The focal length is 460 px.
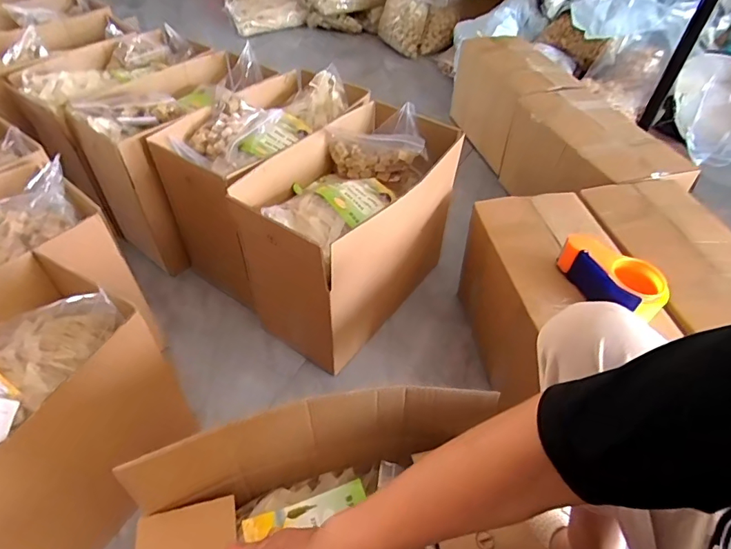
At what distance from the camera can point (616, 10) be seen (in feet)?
4.906

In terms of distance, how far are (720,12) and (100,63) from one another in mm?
1886

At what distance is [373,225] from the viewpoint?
737mm

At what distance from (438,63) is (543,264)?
150.5 centimetres

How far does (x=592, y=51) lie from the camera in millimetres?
1539

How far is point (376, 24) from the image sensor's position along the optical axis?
2120mm

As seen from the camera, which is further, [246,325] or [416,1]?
[416,1]

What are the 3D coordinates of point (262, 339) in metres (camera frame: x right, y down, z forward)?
(-0.244, 0.154, 1.094)

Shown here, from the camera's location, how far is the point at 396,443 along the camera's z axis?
0.575 m

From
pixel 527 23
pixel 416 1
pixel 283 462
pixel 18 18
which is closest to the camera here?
pixel 283 462

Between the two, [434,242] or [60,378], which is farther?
[434,242]

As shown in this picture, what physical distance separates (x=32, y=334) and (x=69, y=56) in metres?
0.806

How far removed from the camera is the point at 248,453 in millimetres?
515

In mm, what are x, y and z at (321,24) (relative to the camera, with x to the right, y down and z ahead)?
(-204, -1162, 2147)

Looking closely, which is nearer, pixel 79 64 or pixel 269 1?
pixel 79 64

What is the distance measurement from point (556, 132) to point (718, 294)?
52.4 centimetres

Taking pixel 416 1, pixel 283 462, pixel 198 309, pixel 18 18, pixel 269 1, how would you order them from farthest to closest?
pixel 269 1 → pixel 416 1 → pixel 18 18 → pixel 198 309 → pixel 283 462

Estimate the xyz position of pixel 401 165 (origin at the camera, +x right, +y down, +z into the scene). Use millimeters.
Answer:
(69, -208, 879)

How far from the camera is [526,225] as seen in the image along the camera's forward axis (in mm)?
830

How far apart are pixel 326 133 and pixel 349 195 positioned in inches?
5.49

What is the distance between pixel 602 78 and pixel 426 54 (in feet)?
2.493

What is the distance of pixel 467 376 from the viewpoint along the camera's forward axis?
0.984 meters

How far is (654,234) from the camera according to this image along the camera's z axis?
2.745 feet
